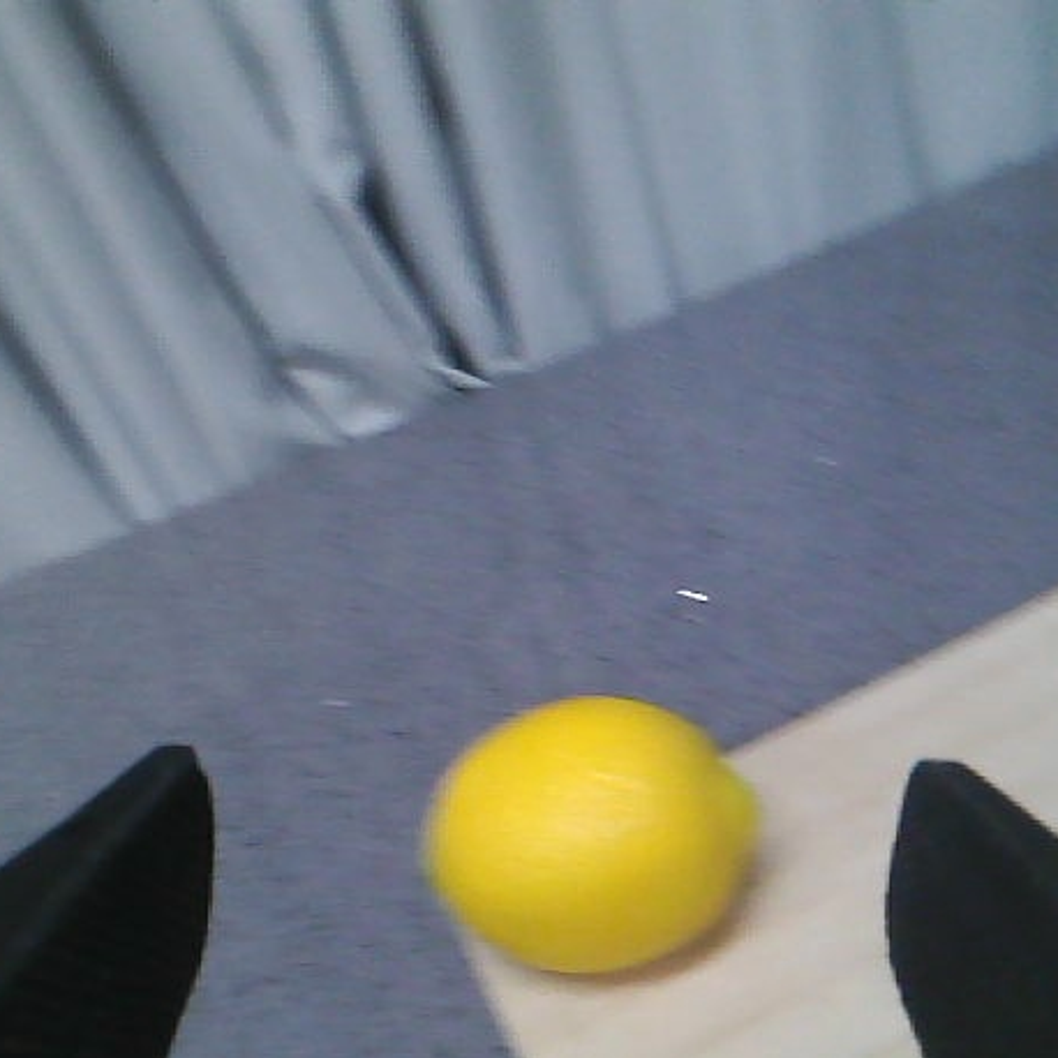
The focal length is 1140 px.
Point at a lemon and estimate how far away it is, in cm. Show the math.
Position in the image: (592, 830)
Endpoints: (476, 930), (708, 740)
Size in the image = sqrt((708 - 476)^2 + (930 - 740)^2) = 300 px
Real size ≈ 7.5 cm
Depth = focal length * real size / size in the image = 1140 * 7.5 / 300 = 28.5 cm
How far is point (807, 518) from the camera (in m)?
0.486
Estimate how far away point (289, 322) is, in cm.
57.5
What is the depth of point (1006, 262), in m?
0.647
